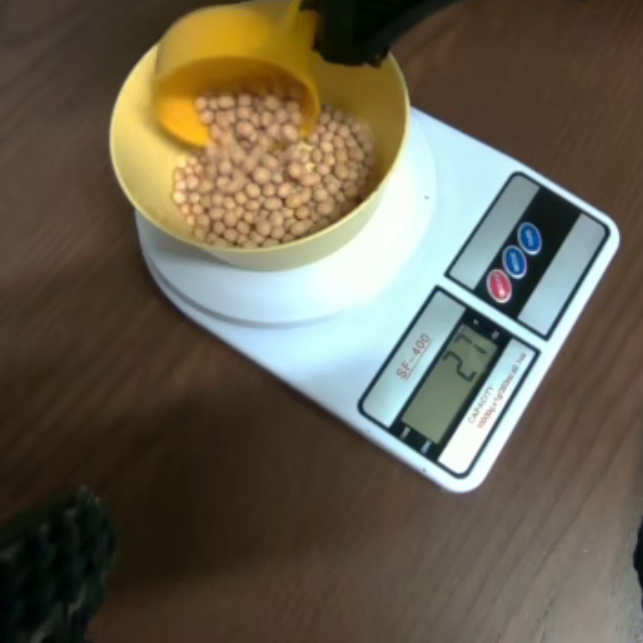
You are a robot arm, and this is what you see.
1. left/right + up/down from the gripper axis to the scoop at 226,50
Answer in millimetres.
Aligning the claw with the scoop at 226,50 in the end effector's frame takes 65 mm to the left and 63 mm up.
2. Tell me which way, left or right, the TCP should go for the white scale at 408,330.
Right, I think.
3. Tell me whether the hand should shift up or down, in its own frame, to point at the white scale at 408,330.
In gripper coordinates, pointing straight at the white scale at 408,330 requires the gripper to move down.
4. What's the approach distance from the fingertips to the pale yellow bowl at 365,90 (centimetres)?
Approx. 20 cm.
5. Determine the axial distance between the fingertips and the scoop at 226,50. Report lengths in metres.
About 0.20 m along the axis.
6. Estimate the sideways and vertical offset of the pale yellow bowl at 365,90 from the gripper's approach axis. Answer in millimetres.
Go 6 mm to the left and 47 mm up.
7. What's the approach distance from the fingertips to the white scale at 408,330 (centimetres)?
About 16 cm.
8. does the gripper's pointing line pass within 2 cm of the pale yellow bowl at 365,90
no
